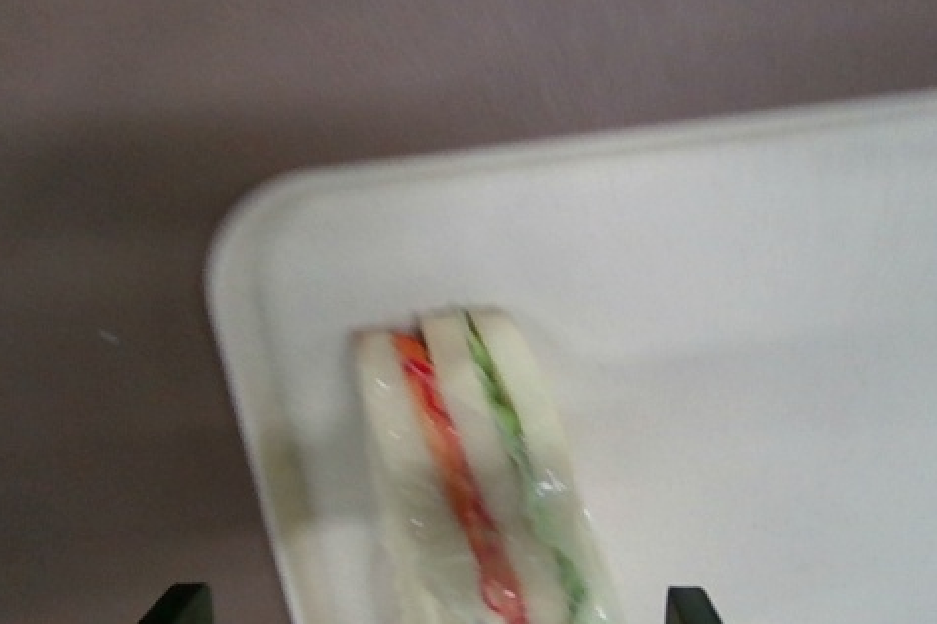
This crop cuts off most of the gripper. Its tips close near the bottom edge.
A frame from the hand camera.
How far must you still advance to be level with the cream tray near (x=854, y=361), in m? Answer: 0.10 m
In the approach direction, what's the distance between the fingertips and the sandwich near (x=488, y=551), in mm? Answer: 36 mm
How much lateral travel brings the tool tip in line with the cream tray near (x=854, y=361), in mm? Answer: right by 132 mm
